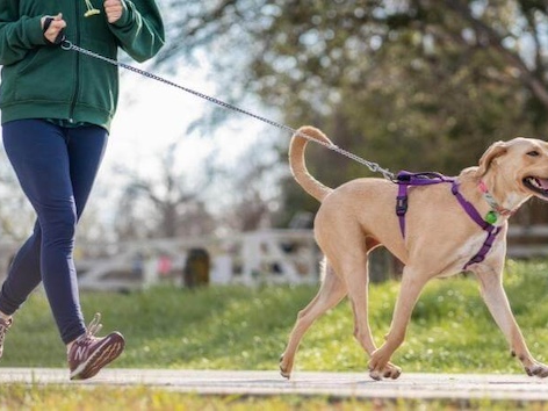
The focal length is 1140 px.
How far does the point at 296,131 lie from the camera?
673cm

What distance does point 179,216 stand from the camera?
5253 centimetres

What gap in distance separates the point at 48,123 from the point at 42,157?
0.61 ft

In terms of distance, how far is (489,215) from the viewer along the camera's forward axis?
592cm

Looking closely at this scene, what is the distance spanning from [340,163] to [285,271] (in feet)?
53.6

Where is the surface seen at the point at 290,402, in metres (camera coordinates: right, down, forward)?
(0.06, 0.72, 4.16)

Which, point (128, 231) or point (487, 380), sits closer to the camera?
point (487, 380)

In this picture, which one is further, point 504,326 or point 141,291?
point 141,291

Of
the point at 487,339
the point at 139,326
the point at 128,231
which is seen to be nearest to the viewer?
the point at 487,339

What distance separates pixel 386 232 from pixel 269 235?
16.9m

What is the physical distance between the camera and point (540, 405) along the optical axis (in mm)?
3923

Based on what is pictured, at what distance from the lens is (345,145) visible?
39149 mm

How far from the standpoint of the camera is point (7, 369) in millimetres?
7820

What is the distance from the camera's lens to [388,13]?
64.3 ft

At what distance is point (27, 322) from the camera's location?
13.5 metres

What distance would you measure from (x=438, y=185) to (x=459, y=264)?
480 mm

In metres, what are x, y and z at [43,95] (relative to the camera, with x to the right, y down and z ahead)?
(-1.14, -0.54, 5.65)

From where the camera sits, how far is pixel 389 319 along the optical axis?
37.5 feet

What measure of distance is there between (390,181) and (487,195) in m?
0.65

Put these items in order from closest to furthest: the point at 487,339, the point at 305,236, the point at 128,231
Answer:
the point at 487,339 < the point at 305,236 < the point at 128,231

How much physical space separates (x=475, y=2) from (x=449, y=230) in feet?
51.9

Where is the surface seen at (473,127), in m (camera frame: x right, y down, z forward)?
(4.64, -1.83, 26.43)
